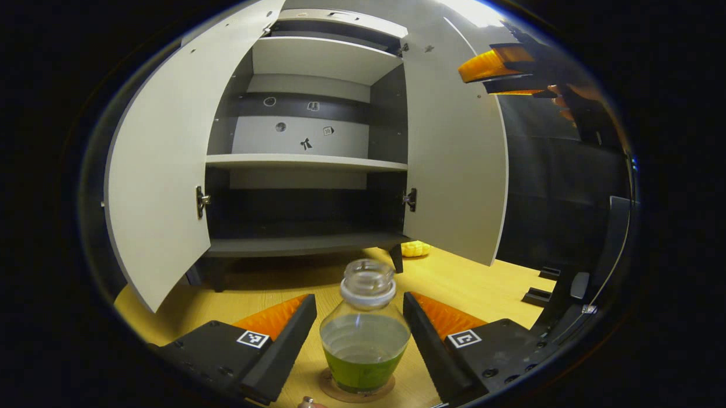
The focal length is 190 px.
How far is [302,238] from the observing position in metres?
0.408

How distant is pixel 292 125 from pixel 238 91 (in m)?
0.253

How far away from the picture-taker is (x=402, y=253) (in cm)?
57.2

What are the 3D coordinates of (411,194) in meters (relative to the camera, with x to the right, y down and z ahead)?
(0.118, -0.025, 0.439)

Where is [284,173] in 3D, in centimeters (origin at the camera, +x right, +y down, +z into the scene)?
(-25.0, -11.2, 55.3)

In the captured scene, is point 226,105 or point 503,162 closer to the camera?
point 503,162

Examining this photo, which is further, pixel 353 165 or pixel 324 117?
pixel 324 117

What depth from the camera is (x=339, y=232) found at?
1.567 feet

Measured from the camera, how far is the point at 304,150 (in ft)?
1.985

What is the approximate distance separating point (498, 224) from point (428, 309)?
237 millimetres

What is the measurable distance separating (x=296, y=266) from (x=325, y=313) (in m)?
0.218

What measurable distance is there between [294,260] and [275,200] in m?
0.225

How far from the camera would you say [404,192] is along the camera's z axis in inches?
18.96

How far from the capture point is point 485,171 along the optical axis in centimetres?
27.3

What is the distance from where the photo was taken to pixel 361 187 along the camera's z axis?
2.161 feet

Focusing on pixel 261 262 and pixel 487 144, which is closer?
pixel 487 144

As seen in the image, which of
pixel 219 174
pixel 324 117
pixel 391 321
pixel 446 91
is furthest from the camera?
pixel 324 117

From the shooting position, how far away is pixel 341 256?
585mm

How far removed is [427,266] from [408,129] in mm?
464

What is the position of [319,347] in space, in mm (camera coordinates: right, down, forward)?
(-68, 261, 207)

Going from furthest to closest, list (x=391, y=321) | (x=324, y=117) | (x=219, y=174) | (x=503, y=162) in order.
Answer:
(x=324, y=117) > (x=219, y=174) > (x=503, y=162) > (x=391, y=321)

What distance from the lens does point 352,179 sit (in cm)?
64.3

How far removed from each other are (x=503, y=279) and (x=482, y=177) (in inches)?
15.58
